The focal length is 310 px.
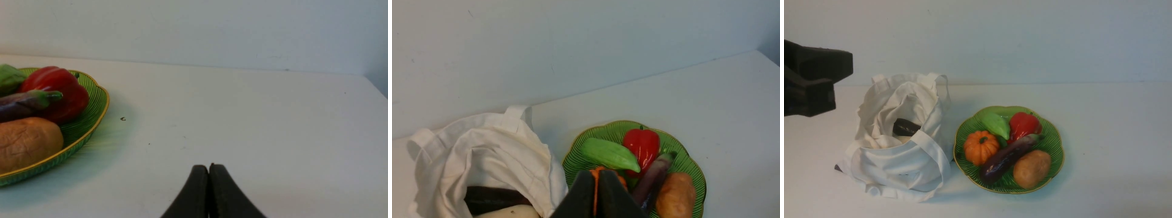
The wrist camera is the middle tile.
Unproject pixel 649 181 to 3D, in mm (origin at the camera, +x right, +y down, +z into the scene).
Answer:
(103, 119, 497)

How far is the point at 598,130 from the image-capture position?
0.604m

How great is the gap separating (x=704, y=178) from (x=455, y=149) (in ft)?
1.356

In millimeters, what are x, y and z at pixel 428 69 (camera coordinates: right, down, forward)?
(-266, -65, 526)

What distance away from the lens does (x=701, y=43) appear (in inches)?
30.75

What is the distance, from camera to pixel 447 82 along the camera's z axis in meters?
0.558

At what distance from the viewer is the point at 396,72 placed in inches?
19.94

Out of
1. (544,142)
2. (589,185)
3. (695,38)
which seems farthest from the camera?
(695,38)

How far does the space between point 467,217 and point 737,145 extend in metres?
0.543

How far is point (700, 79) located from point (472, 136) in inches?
23.42

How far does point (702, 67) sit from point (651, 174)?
1.485 ft

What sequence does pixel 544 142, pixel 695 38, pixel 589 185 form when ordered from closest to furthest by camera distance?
pixel 589 185 < pixel 544 142 < pixel 695 38

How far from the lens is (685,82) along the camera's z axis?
0.783 meters

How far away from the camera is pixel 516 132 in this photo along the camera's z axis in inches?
16.81

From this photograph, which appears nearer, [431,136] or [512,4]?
[431,136]

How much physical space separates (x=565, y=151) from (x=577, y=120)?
0.289 feet

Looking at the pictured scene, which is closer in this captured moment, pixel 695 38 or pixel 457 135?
pixel 457 135

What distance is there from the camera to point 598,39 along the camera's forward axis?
628 mm

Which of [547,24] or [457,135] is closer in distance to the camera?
[457,135]

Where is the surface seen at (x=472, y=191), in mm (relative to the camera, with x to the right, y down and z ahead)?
(-162, 119, 440)

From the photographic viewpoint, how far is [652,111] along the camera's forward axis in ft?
2.291

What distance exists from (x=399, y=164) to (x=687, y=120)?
22.68 inches

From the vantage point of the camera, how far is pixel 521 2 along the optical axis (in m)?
0.507
